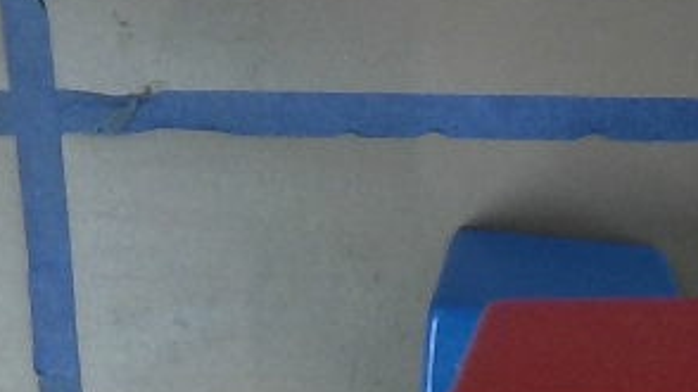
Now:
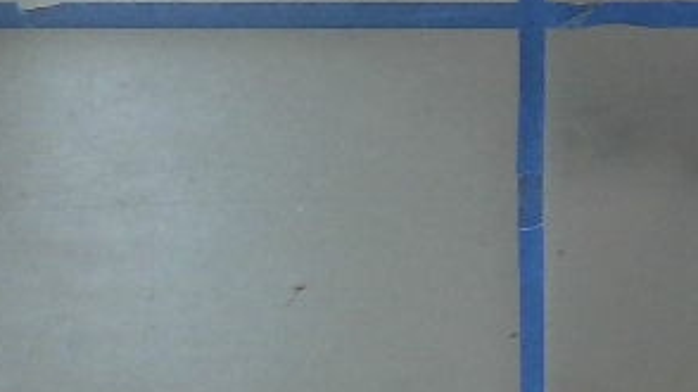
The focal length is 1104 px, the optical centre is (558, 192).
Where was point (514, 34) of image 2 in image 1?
[6, 144]
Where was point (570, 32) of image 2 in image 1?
[105, 140]
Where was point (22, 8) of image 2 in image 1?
out of view
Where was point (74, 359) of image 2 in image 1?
out of view
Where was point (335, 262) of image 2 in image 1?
out of view
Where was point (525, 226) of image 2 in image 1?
out of view
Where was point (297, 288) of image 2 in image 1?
out of view
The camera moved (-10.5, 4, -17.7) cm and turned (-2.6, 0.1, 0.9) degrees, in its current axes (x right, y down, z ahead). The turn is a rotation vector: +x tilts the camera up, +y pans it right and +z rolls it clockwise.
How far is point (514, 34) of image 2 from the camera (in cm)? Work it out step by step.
Match in image 1: (6, 144)
Lens distortion: small
Corrected for the turn = (6, 144) rotated by (2.6, -0.1, -0.9) degrees = (1, 102)
Shift in x = 1 - 514 = -513 px
Pixels from centre = 1 - 558 = -557 px
Depth = (focal length * move right - pixels from centre * move ahead) / shift = (1104 * (-10.5) - (-557) * (-17.7)) / (-513) = (-11592 - 9858.9) / (-513) = -21450.9 / (-513) = 41.8 cm
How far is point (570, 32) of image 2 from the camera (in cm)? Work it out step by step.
Match in image 1: (105, 140)
Lens distortion: small
Corrected for the turn = (105, 140) rotated by (2.6, -0.1, -0.9) degrees = (100, 97)
Shift in x = 100 - 570 = -470 px
Pixels from centre = 100 - 558 = -458 px
Depth = (focal length * move right - pixels from centre * move ahead) / shift = (1104 * (-10.5) - (-458) * (-17.7)) / (-470) = (-11592 - 8106.6) / (-470) = -19698.6 / (-470) = 41.9 cm
